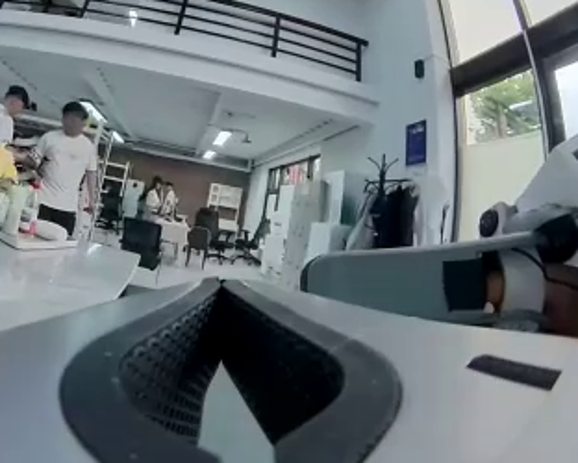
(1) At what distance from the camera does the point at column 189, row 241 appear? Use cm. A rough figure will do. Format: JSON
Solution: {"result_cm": 534}
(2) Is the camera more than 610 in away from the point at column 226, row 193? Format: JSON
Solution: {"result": false}
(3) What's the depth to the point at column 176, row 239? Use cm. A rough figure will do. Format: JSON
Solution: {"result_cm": 524}
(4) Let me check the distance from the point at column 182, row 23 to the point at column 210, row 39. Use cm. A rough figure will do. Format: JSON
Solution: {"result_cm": 45}
